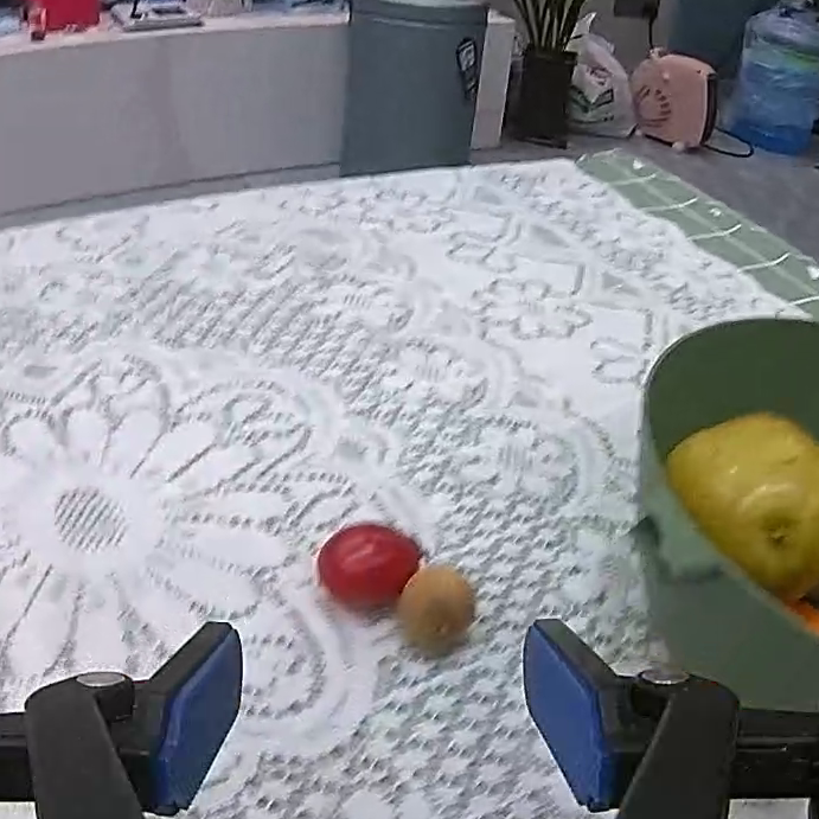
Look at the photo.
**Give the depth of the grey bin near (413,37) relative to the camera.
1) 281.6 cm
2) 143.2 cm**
2

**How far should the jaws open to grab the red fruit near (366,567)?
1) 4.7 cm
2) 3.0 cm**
2

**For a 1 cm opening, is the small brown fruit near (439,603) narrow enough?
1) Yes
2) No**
2

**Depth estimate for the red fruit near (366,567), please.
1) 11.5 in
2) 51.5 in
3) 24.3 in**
1

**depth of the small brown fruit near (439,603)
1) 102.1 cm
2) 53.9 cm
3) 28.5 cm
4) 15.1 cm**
3

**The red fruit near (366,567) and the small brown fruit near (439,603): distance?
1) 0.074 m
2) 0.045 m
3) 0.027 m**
3

